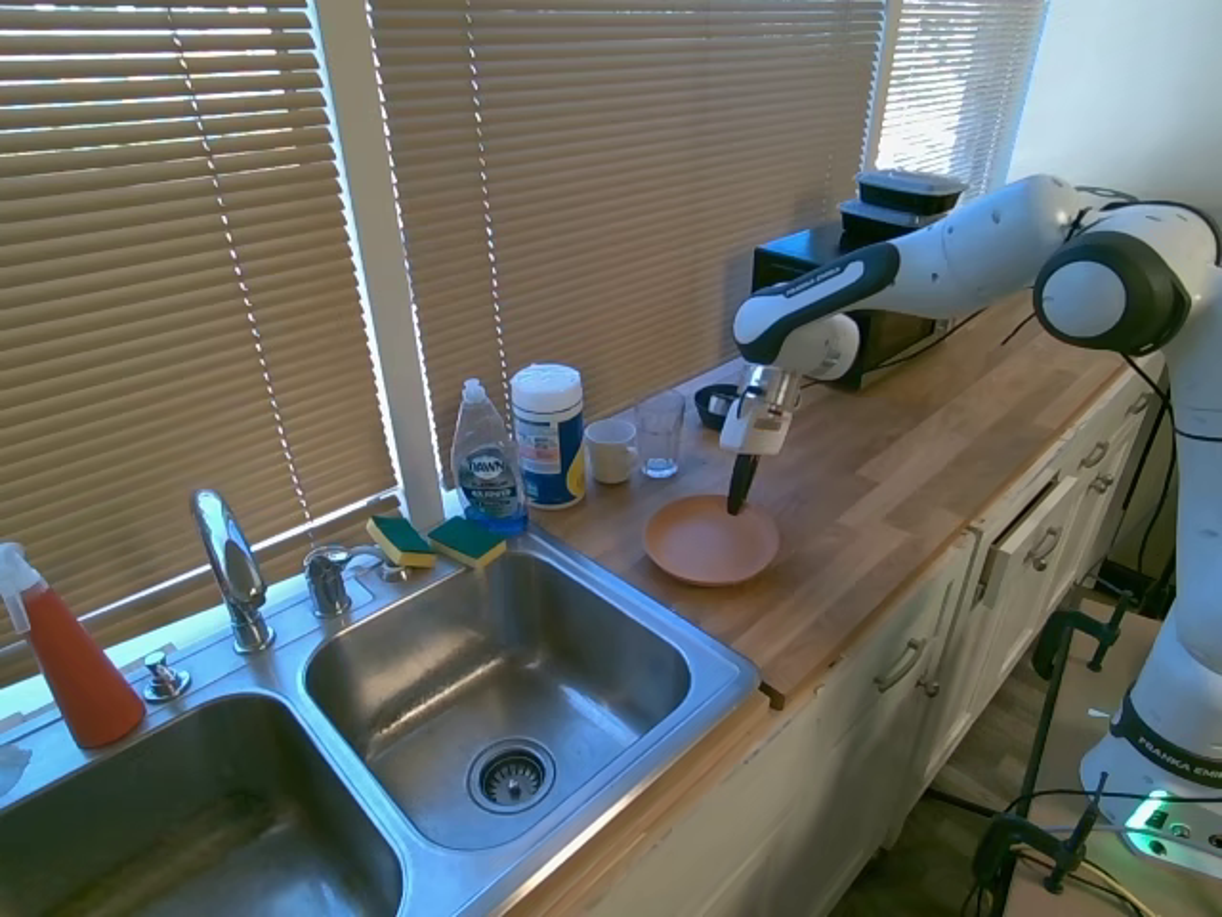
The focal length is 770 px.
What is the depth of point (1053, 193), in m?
0.74
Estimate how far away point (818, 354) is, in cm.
101.0
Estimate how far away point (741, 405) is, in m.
1.07
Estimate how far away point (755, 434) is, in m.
1.11
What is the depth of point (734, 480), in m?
1.16
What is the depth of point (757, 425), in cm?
111.0
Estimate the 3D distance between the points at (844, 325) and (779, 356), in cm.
10.4
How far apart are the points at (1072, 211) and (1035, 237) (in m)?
0.04
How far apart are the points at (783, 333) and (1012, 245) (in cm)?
27.7
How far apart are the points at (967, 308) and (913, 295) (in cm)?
5.9
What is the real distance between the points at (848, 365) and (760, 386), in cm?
12.9
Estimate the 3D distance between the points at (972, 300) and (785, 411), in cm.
37.6
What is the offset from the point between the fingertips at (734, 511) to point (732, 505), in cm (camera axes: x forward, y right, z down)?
-0.8, -0.4, -0.9
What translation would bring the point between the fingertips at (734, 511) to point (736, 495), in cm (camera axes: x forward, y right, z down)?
-1.5, 0.1, -2.4
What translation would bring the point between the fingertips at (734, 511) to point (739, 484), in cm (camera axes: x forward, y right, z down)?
-2.1, 0.5, -4.2
